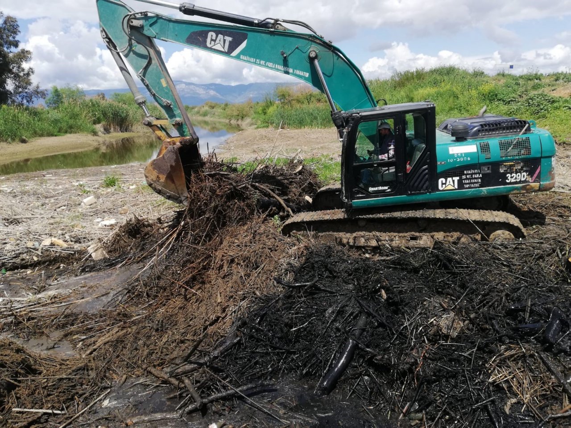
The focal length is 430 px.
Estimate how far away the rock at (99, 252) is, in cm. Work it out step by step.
Edge pixels: (92, 243), (101, 259)
Real span ≈ 28.9 cm
Span in pixels = √((101 − 92)² + (259 − 243)²) = 18 px
Distance from the camera = focal length × real span / span in pixels = 430 × 28.9 / 18 = 690.4 cm
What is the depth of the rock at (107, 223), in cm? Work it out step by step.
Edge pixels: (98, 224), (116, 221)
Real span ≈ 35.8 cm
Span in pixels = √((116 − 98)² + (224 − 221)²) = 18 px
Distance from the camera = focal length × real span / span in pixels = 430 × 35.8 / 18 = 855.2 cm
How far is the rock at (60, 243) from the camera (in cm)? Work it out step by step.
Edge pixels: (51, 240), (68, 245)
Real span ≈ 30.0 cm
Span in pixels = √((68 − 51)² + (245 − 240)²) = 18 px
Distance from the camera = focal length × real span / span in pixels = 430 × 30.0 / 18 = 716.7 cm
